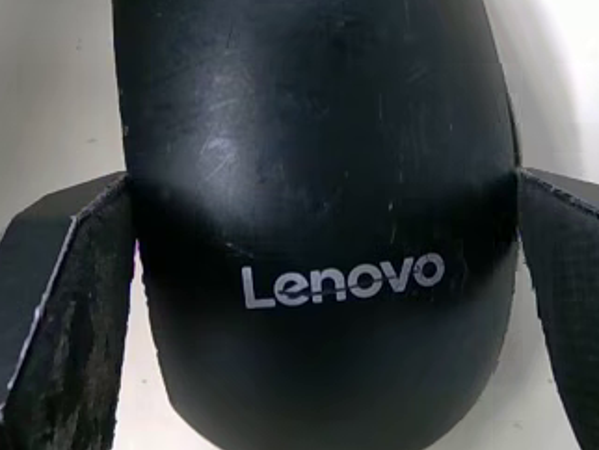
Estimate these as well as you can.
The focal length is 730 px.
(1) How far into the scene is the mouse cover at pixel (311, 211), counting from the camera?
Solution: about 8.7 cm
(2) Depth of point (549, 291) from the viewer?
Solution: about 9.2 cm
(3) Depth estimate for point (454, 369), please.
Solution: about 9.5 cm
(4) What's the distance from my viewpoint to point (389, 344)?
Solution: about 8.9 cm
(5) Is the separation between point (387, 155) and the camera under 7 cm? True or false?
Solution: false
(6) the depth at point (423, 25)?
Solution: about 9.9 cm
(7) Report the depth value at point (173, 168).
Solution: about 9.1 cm
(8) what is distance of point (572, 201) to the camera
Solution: about 8.3 cm
